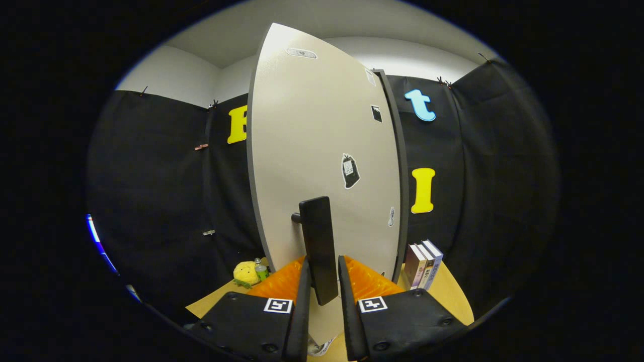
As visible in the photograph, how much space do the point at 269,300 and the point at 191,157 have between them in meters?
1.195

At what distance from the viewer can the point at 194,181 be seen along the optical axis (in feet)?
2.780

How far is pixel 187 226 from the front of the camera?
75.2 cm

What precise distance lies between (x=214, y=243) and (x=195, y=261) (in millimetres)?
224

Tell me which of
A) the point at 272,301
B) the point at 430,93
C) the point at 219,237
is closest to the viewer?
the point at 272,301

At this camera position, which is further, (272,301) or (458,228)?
(458,228)

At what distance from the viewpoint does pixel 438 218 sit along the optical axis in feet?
2.671

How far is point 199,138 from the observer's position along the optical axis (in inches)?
34.27

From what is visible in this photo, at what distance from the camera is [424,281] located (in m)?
0.420

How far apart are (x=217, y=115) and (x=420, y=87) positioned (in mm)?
1424

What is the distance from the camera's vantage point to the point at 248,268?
678 mm

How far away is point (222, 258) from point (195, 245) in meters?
0.257

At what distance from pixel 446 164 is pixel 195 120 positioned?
1.697 meters

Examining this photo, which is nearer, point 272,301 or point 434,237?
point 272,301

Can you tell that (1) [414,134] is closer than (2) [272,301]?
No

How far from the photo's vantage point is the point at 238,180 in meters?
0.903

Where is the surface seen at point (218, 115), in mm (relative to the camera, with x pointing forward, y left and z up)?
(904, 784, 605)

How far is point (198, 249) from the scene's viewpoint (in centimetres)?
78.8

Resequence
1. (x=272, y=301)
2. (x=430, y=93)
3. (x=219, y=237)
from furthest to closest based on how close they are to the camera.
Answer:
(x=219, y=237), (x=430, y=93), (x=272, y=301)

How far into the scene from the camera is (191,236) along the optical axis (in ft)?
2.506

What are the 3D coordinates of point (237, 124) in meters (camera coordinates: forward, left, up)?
(0.894, 0.577, 0.470)

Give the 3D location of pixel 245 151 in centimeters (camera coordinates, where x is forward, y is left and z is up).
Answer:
(89.1, 48.4, 24.9)

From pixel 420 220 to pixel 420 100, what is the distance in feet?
2.749
